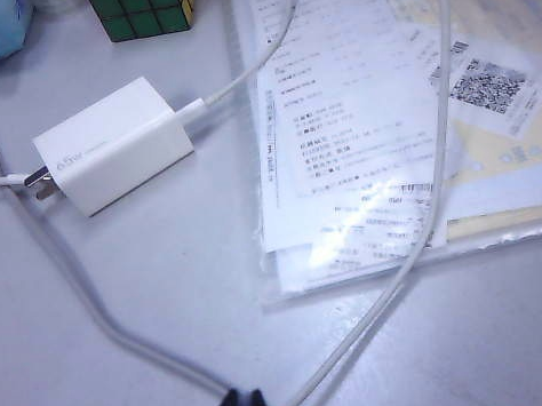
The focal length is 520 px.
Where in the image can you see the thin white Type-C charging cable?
(441, 117)

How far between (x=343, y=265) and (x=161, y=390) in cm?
9.1

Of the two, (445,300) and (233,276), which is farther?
(233,276)

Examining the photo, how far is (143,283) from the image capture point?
250 mm

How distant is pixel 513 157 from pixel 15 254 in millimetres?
251

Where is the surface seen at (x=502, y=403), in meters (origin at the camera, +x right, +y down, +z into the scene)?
(0.083, 0.072, 0.185)

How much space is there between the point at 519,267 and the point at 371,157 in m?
0.08

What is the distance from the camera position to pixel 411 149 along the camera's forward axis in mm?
242

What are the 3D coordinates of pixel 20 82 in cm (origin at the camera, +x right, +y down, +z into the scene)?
(-17.4, -8.3, 36.9)

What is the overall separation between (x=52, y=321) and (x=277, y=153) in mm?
134

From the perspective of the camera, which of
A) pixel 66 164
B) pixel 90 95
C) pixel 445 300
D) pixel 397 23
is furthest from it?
pixel 90 95

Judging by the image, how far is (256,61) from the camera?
0.31 meters

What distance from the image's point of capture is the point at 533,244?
0.21 m

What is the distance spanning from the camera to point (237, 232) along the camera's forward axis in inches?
9.98

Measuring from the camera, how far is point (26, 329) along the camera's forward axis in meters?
0.25

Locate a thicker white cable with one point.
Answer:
(92, 307)

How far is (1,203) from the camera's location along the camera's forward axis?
0.30m

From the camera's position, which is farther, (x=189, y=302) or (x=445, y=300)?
(x=189, y=302)

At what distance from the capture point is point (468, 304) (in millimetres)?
207
